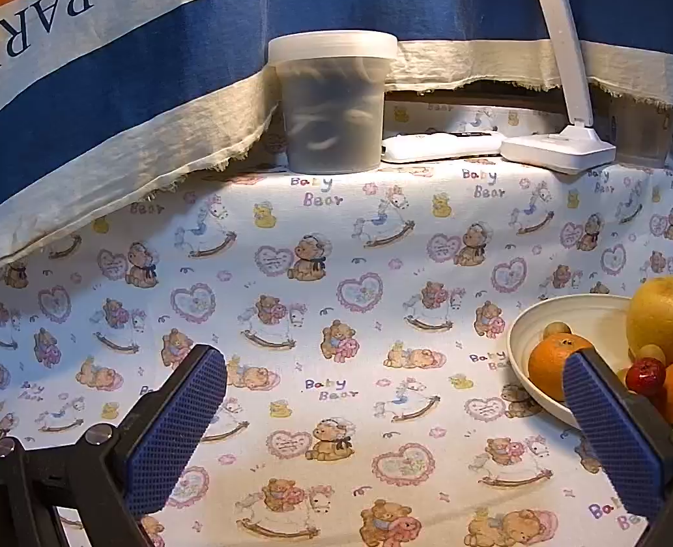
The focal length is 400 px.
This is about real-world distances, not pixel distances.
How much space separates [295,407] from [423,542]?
13.4 cm

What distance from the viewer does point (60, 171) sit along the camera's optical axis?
8.43 inches

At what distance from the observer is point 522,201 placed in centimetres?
30.2

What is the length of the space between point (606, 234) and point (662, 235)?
87mm

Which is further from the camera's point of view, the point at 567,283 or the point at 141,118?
the point at 567,283

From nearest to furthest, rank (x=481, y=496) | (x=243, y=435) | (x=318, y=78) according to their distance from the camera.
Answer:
(x=481, y=496) → (x=243, y=435) → (x=318, y=78)

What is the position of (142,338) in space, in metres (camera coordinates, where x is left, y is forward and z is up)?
(0.160, 0.300, -0.056)

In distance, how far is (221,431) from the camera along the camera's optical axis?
0.806 ft

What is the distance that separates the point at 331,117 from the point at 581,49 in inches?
10.12

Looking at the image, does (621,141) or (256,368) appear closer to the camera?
(256,368)

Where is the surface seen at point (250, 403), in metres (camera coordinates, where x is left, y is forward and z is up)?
(0.063, 0.275, -0.094)

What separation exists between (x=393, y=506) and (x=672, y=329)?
21.6 centimetres

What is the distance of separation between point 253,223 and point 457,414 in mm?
193

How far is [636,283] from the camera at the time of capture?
33.5cm

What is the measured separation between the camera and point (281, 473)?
0.700 feet

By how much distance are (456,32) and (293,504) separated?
1.248 feet

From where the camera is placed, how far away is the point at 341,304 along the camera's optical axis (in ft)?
1.035

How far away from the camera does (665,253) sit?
12.86 inches

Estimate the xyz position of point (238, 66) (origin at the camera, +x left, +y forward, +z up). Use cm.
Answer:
(7.0, 23.7, 13.6)

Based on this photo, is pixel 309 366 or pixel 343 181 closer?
pixel 343 181

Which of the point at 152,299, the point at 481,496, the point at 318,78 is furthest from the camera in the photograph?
the point at 152,299

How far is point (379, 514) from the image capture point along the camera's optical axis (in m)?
0.181

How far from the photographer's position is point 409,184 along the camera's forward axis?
0.288 metres
